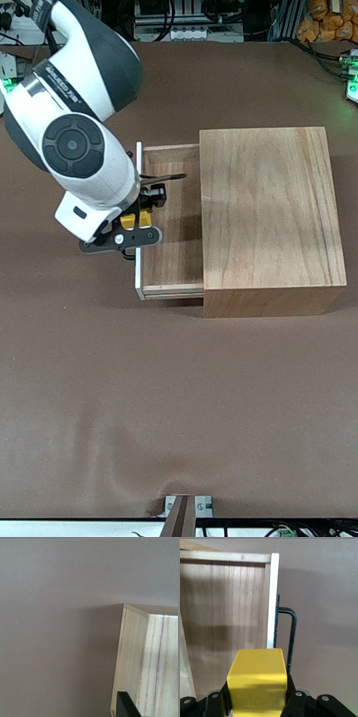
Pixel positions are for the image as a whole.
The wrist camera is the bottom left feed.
Looking at this photo, what's the depth of the box located at (176,670)? Answer: 43.2 cm
The box located at (176,670) — left of the gripper or not? (Y/N) Answer: N
